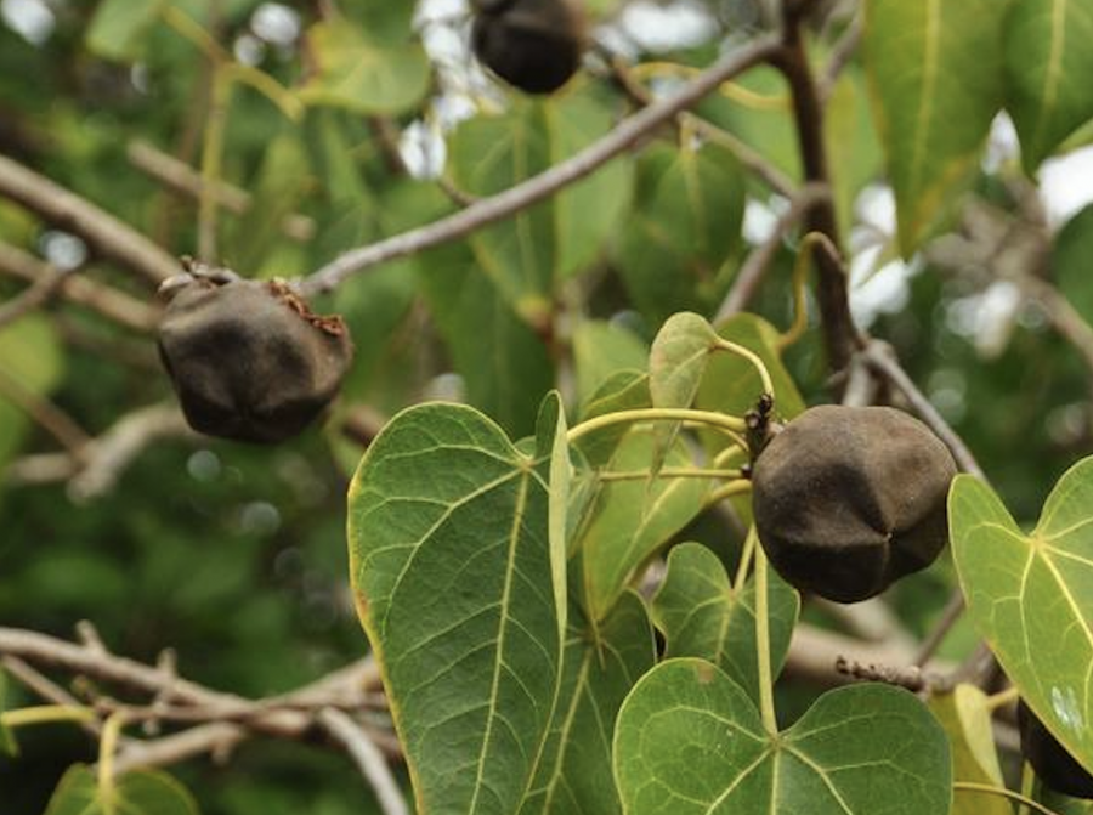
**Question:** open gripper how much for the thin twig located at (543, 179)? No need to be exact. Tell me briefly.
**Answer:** Around 4 mm, I'd say.

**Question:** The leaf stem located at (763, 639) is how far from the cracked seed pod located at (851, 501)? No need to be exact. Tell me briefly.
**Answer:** Looks like 30 mm.

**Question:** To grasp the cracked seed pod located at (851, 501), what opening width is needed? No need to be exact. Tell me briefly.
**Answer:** Somewhere near 31 mm.

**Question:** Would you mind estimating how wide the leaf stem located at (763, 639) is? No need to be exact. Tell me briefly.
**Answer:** roughly 2 mm

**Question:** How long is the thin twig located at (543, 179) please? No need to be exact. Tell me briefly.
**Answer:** About 101 mm, I think.

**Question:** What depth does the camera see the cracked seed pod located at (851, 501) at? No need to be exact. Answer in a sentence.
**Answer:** I'd say 429 mm.

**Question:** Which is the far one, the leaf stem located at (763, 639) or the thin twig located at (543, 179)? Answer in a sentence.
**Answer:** It would be the thin twig.

